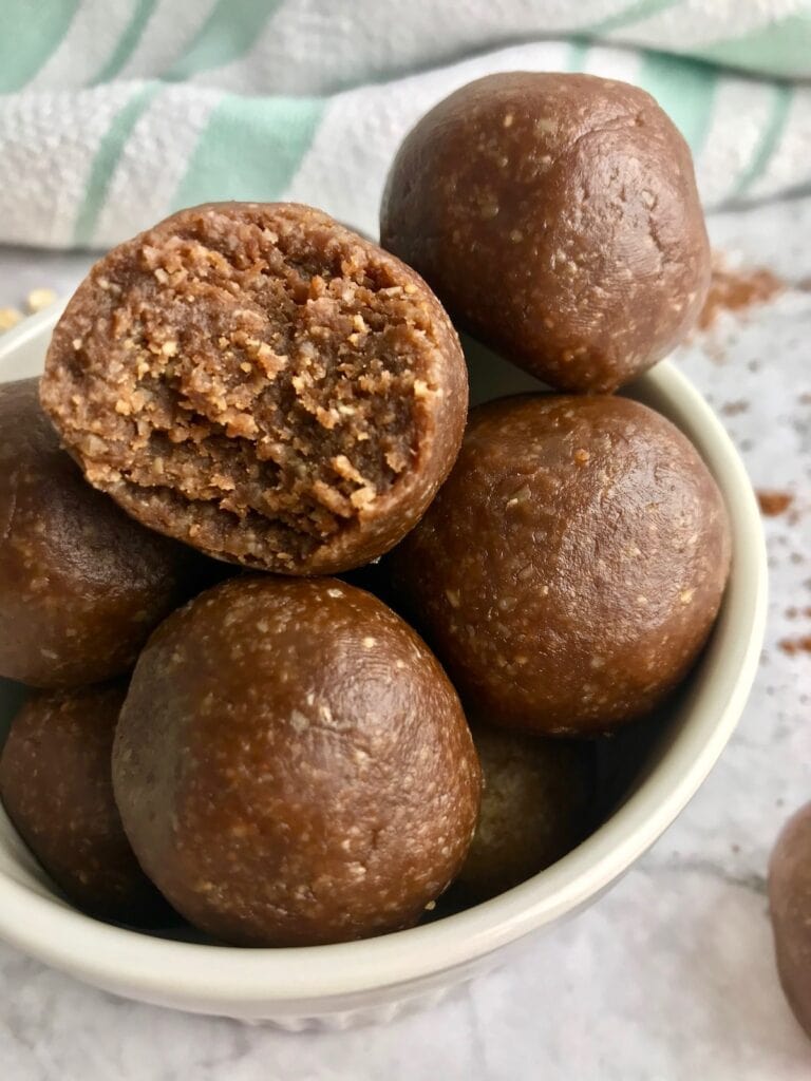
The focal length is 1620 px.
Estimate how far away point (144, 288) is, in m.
0.15
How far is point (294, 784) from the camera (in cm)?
14.2
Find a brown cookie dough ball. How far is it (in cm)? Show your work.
Position in the image: (260, 385)
Edge pixels: (61, 320), (457, 450)
Size in the image = √((457 - 61)² + (450 - 320)²) = 417 px
Actual size ≈ 3.8 cm
Depth = focal length · actual size / size in the image = 1620 · 3.8 / 417 = 14.8 cm
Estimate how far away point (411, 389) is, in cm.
14.6
